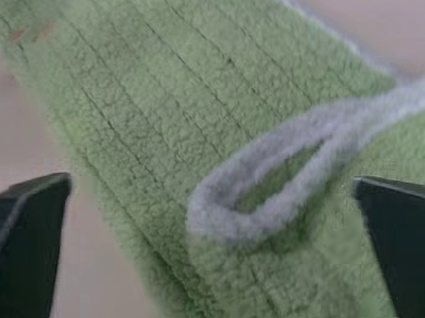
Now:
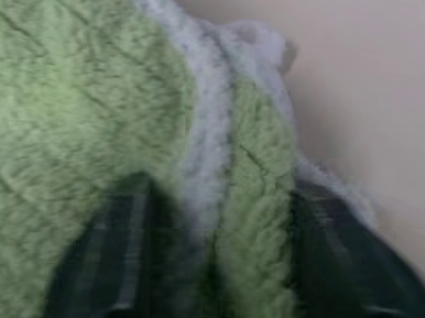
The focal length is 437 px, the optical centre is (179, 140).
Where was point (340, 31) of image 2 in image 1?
out of view
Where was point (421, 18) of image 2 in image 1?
out of view
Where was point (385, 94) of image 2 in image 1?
out of view
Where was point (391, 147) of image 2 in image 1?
out of view
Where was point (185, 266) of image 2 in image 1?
moved
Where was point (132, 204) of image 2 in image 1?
on the gripper
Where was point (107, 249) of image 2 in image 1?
on the gripper
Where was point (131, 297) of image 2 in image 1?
on the gripper
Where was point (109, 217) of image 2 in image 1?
on the gripper
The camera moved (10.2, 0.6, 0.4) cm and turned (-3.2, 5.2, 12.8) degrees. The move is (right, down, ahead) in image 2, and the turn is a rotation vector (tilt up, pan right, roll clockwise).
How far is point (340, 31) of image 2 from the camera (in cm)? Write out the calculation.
In image 1: out of view, so can't triangulate
Depth ~ 13.1 cm
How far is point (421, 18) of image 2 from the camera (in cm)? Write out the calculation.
In image 1: out of view, so can't triangulate
Depth ~ 12.9 cm
